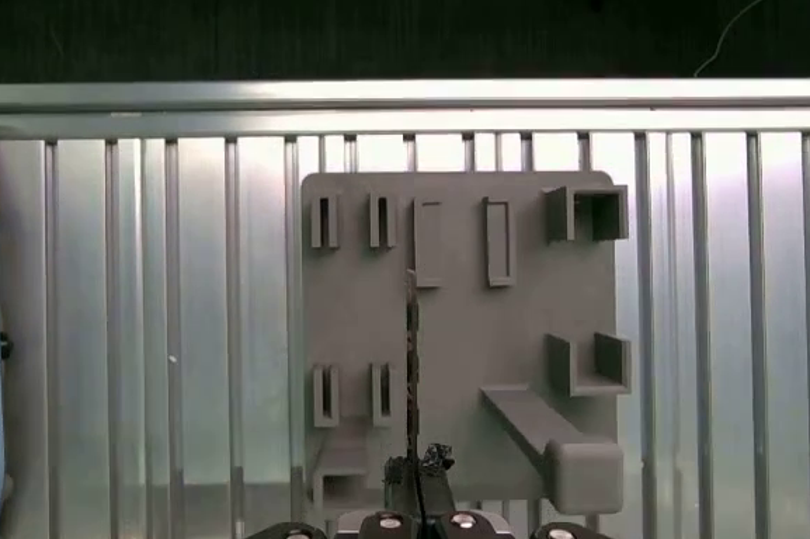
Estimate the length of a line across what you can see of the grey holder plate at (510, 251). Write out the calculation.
Physical size ≈ 21.5 cm
Opposite edges: (464, 174), (468, 498)
Size in the image = √((468 - 464)² + (498 - 174)²) = 324 px
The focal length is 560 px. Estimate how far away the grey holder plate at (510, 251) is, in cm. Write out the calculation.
Distance from the camera = focal length · physical size / size in the image = 560 · 21.5 / 324 = 37.2 cm
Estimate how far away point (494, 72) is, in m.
1.19
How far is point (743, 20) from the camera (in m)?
1.23
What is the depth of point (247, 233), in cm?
36.8
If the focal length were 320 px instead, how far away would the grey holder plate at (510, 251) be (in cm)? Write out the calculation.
Distance from the camera = focal length · physical size / size in the image = 320 · 21.5 / 324 = 21.2 cm
